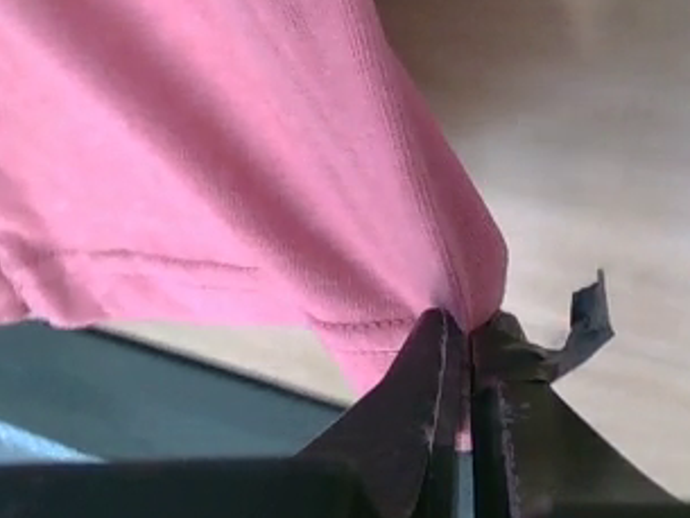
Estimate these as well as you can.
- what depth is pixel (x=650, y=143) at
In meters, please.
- roughly 0.156 m
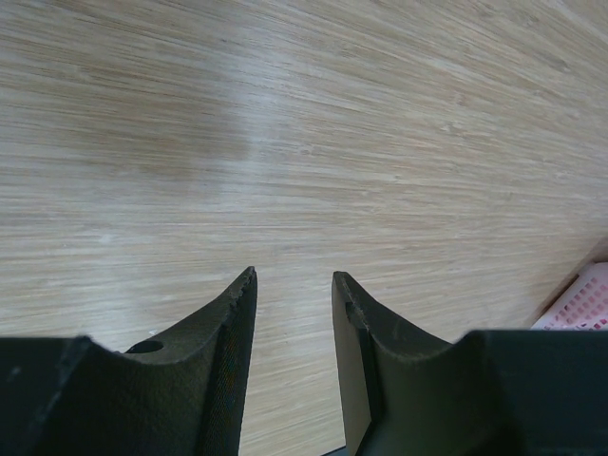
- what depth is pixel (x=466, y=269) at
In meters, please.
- roughly 0.338 m
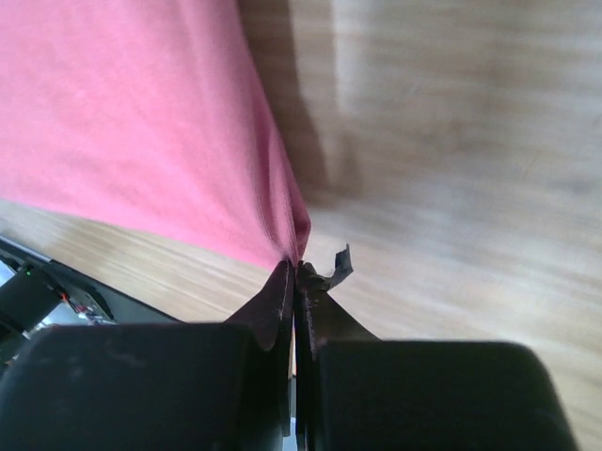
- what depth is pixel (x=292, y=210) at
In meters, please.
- roughly 0.144 m
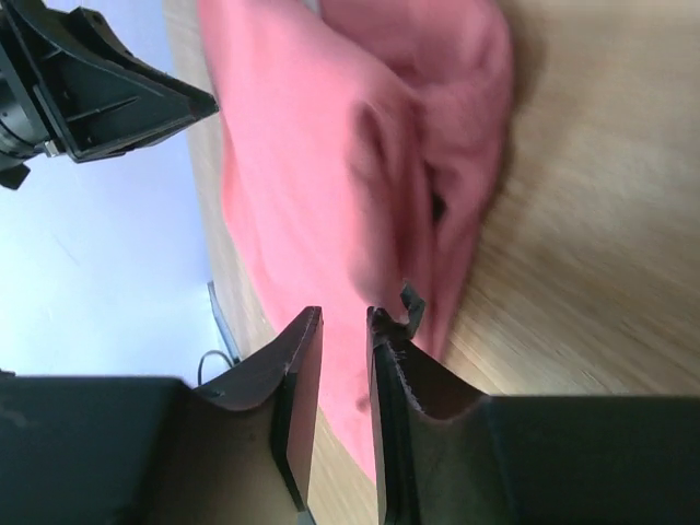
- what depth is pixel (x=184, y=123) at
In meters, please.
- roughly 0.300 m
